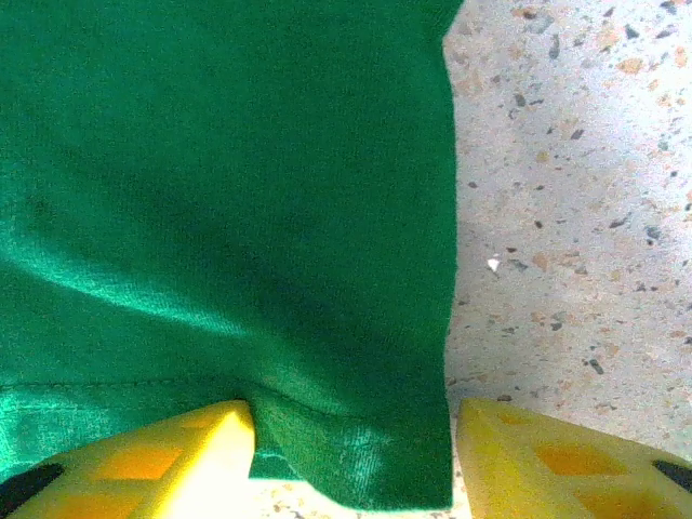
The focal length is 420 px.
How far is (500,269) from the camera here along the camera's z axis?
0.283ft

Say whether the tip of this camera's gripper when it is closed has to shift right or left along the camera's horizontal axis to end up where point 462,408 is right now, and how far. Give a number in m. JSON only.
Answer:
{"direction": "right", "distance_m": 0.023}

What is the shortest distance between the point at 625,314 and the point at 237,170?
0.283ft

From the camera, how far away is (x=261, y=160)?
7.8 centimetres

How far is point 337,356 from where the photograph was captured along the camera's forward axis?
0.087 metres

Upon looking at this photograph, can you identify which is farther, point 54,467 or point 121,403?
point 121,403

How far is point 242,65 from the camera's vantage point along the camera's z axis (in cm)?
7.2

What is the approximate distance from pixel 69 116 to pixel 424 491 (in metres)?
0.104

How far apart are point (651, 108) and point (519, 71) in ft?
0.087

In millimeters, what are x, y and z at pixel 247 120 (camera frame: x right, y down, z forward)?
(-18, -26, 75)

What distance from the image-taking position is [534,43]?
0.239 feet

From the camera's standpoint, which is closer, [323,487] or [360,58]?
[360,58]

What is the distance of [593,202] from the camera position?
0.083 meters

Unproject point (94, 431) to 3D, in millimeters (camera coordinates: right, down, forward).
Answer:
(-56, 37, 92)

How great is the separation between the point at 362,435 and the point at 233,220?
0.053 meters

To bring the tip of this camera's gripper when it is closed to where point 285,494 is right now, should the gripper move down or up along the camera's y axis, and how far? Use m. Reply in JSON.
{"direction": "down", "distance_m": 0.022}

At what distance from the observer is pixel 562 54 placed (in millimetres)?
74

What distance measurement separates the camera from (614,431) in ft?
0.331

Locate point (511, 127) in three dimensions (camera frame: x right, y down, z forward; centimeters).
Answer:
(3.0, -2.5, 7.7)

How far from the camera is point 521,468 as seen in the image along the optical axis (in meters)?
0.062

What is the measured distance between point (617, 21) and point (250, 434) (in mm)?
107

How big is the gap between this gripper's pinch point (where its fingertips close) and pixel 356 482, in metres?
0.014

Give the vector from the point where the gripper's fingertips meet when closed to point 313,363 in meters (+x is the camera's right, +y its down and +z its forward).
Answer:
(-0.008, -0.014, -0.006)

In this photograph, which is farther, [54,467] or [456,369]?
[456,369]

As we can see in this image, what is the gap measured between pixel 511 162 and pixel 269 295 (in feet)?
0.174
